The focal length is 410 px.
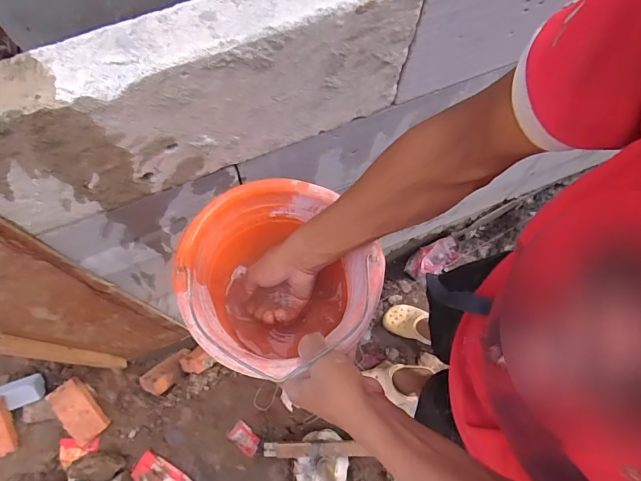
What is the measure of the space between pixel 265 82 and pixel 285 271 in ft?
0.76

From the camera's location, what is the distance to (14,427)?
1.14m

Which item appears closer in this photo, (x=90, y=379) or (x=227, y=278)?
(x=227, y=278)

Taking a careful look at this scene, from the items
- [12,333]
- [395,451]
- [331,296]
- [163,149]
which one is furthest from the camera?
[12,333]

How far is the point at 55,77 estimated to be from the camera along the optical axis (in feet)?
1.18

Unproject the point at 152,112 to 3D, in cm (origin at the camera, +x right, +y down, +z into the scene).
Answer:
(-17.4, -13.3, 41.3)

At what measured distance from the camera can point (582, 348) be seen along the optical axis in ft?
0.93

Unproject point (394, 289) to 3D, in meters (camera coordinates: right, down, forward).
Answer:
(0.246, 0.164, 1.415)

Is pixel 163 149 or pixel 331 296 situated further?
pixel 331 296

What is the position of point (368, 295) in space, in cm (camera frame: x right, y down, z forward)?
(5.2, 6.2, 46.8)

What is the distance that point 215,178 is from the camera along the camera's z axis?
575 mm

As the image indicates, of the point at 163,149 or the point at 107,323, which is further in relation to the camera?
the point at 107,323

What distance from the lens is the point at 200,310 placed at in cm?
48.5

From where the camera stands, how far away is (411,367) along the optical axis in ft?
4.01

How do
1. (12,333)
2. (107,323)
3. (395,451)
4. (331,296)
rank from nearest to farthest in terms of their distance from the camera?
(395,451), (331,296), (12,333), (107,323)

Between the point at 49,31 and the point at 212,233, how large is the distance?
4.351 ft

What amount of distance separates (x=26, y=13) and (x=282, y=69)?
1.36m

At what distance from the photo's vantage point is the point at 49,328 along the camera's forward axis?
768mm

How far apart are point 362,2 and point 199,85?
0.18 metres

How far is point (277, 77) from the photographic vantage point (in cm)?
44.5

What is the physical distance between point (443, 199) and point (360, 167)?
1.072ft

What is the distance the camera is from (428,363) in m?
1.32

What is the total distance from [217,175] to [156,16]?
0.22m
